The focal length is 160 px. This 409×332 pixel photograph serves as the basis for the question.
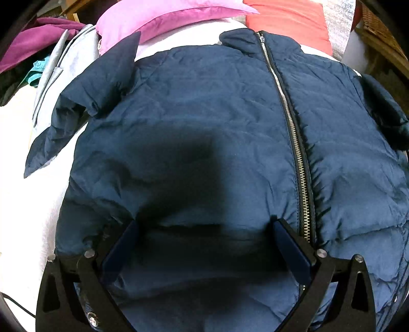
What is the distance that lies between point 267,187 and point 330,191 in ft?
0.200

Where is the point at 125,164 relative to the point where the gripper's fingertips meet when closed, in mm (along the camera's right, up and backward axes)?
(-73, 45, -6)

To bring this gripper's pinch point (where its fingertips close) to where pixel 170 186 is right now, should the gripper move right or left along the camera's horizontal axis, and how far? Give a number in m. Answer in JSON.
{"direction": "left", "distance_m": 0.026}

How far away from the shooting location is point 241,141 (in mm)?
133

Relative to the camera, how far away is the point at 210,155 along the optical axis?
0.425 feet

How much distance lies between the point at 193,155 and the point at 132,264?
0.103m

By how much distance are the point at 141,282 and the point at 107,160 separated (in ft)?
0.384

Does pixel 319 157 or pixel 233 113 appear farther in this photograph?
pixel 233 113

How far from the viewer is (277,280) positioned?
86 mm

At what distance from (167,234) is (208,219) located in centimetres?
3.2

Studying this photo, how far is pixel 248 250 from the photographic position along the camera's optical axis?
10.2 cm

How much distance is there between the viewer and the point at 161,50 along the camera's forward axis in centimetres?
29.6

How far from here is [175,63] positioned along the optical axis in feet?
0.704

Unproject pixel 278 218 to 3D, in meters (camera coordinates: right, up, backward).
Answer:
(0.059, -0.034, -0.111)

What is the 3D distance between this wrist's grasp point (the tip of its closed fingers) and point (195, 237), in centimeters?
2.5

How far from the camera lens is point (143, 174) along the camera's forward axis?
130 mm

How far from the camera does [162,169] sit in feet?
0.427

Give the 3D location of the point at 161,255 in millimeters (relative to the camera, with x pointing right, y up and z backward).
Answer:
(-30, -58, -101)

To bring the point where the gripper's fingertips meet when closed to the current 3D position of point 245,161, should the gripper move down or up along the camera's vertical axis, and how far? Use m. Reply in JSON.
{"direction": "up", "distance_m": 0.046}

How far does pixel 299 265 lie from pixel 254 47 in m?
0.319

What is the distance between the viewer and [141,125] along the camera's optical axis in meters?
0.153

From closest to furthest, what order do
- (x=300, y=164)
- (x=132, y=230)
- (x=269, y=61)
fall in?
(x=132, y=230) → (x=300, y=164) → (x=269, y=61)

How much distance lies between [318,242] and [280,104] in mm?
154

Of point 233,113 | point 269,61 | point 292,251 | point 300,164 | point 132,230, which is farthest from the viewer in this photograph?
point 269,61

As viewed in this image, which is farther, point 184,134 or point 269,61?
point 269,61

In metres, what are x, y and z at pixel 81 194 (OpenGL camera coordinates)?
(-0.124, -0.019, -0.124)
